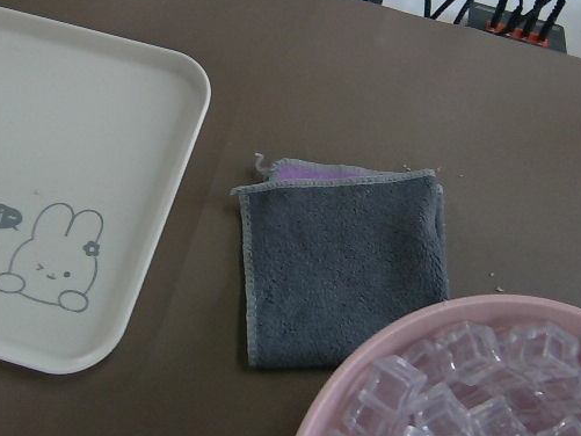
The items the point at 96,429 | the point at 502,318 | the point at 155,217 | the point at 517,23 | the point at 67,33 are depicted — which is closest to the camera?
the point at 502,318

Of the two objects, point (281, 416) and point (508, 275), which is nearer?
point (281, 416)

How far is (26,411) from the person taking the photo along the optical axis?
0.30 metres

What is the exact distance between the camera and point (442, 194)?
0.36m

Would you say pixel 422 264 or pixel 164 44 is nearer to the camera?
pixel 422 264

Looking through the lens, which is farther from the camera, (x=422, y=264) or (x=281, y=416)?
(x=422, y=264)

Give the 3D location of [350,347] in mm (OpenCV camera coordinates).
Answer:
(35, 74, 310)

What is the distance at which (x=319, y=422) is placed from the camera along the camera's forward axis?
0.808 ft

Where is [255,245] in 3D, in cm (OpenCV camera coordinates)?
(-2.1, 1.7, 32.9)

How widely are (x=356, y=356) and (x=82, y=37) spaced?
287 mm

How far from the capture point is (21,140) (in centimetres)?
35.0

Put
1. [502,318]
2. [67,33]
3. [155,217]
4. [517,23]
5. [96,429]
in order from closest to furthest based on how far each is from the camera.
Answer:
[502,318] → [96,429] → [155,217] → [67,33] → [517,23]

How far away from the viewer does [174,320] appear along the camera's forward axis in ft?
1.05

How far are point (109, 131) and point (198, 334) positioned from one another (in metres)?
0.15

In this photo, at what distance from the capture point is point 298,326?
31.1cm

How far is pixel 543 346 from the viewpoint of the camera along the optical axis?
242 millimetres

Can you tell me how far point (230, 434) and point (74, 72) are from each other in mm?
259

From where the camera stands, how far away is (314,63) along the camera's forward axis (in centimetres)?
38.4

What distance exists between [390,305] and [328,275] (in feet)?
0.13

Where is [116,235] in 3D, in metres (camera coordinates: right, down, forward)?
(-0.108, 0.011, 0.332)

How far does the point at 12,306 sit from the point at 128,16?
21.6 cm

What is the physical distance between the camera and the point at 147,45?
14.53 inches

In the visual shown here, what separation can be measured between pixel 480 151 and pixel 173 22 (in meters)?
0.24
